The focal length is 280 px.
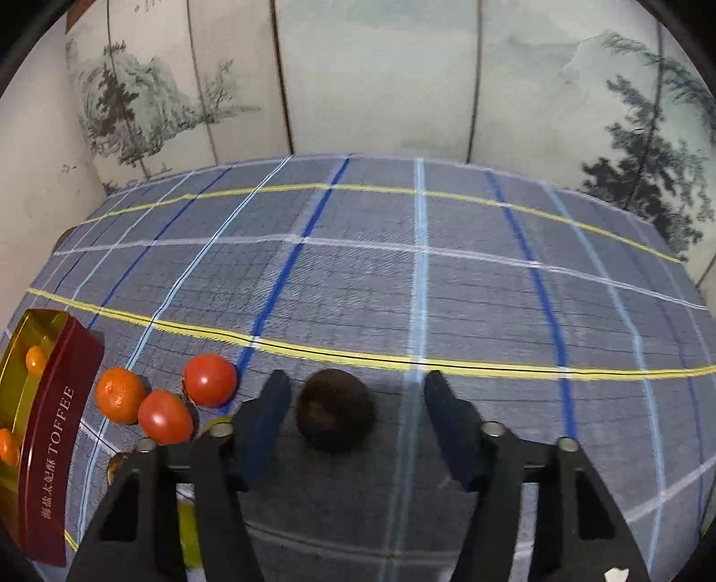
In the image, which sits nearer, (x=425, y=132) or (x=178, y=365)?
(x=178, y=365)

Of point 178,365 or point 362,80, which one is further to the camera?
point 362,80

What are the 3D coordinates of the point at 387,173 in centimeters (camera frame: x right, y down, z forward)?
(4.2, -17.3, 33.6)

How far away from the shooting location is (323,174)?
34.0cm

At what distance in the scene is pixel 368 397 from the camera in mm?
121

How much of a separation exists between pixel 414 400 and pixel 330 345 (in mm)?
61

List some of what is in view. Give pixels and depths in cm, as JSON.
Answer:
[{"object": "dark fruit", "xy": [336, 414], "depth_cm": 11.5}]

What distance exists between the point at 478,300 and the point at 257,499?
0.190 metres

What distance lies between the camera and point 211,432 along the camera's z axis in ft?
0.226

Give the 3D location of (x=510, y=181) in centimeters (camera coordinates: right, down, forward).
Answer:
(22.6, -18.0, 33.0)

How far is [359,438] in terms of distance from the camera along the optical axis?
0.381ft

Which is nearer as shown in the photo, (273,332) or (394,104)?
(273,332)

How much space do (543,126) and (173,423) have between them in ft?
2.715

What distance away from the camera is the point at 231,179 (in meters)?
0.364

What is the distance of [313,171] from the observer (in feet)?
1.149

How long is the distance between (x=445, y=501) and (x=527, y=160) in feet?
2.510

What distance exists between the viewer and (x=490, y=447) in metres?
0.066

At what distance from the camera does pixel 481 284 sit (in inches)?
7.75
